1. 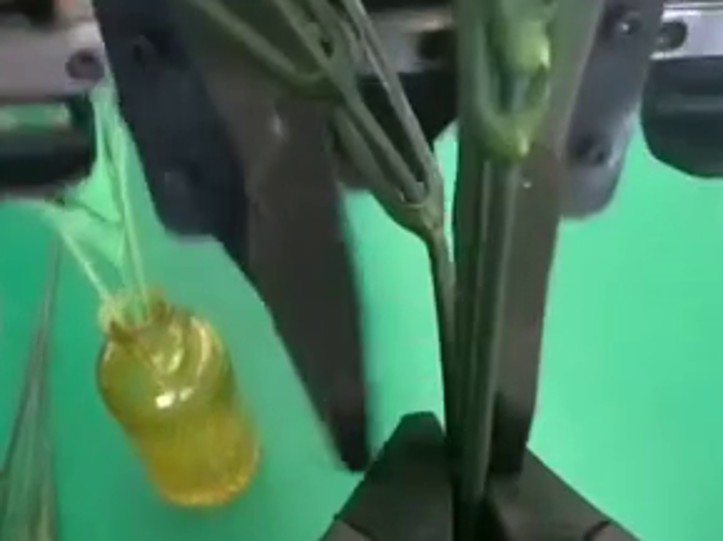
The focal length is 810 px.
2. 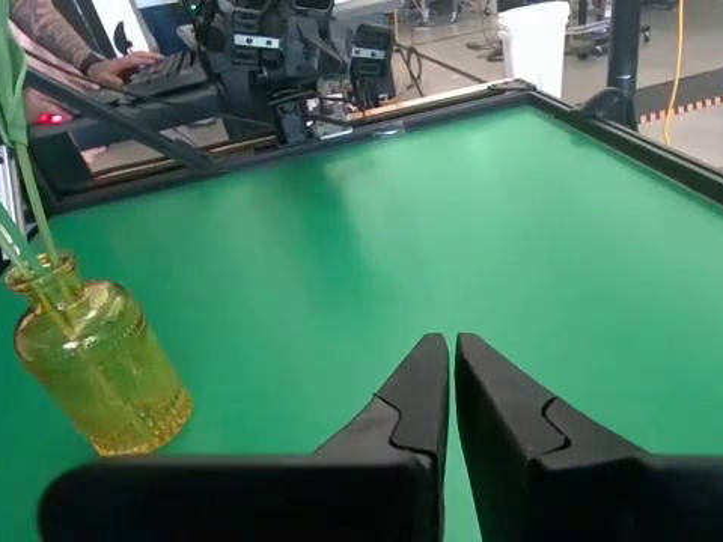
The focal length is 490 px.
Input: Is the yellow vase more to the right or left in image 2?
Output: left
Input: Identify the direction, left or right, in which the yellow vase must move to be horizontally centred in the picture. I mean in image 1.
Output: right
